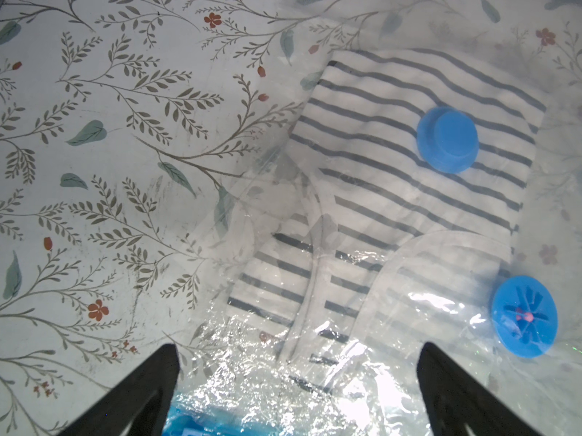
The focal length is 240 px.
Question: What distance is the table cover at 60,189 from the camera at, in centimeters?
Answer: 20.2 centimeters.

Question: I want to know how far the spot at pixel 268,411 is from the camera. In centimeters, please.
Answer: It's roughly 17.7 centimeters from the lens.

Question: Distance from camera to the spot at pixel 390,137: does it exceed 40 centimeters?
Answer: No.

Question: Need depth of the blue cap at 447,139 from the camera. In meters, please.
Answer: About 0.197 meters.

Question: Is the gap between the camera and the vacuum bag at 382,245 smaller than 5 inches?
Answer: No.

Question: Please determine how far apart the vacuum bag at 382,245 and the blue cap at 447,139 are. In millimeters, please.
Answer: Close to 98 millimeters.

